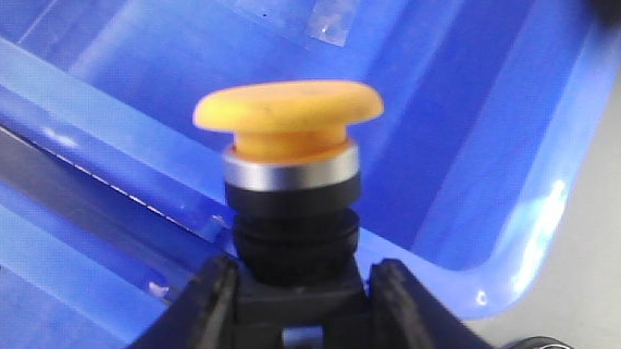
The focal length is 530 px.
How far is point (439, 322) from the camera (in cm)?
9.0
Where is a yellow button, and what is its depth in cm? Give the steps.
Position in the image: (283, 122)
Endpoints: (202, 127), (372, 118)
Span in pixels = √((372 − 202)² + (127 − 118)²) = 170 px
Physical span ≈ 3.5 cm
Distance = focal length × physical span ÷ span in pixels = 530 × 3.5 ÷ 170 = 10.9 cm
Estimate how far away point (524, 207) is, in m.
0.184
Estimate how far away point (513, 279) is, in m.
0.176
